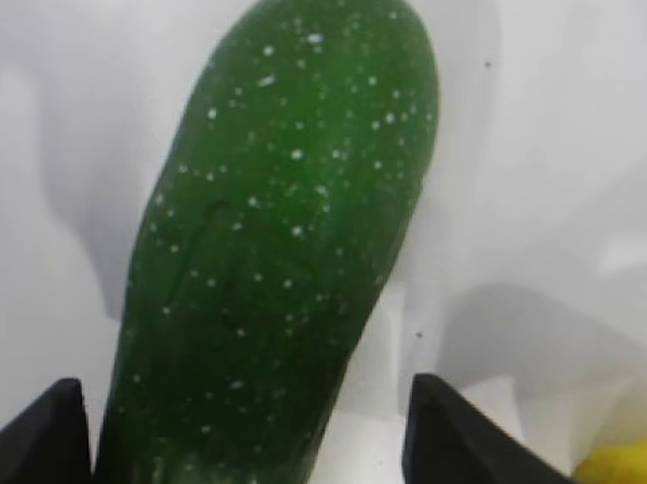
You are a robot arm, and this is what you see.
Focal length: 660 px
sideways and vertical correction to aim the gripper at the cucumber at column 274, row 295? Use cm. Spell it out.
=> right: zero centimetres / up: three centimetres
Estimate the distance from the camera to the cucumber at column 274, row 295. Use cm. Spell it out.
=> nine centimetres
